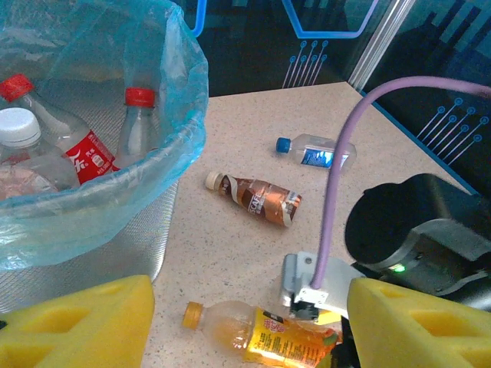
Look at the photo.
Is the brown-labelled bottle near (257,198) too wide to go between the gripper's fingers at their full opening of 10 cm?
No.
what move in the camera's directions, left/right, up/down and forward/back, gets the blue-capped bottle near (318,151) to where the brown-labelled bottle near (257,198) is? Answer in centimeters. Roughly is fine.
13 cm to the left, then 9 cm down, then 11 cm back.
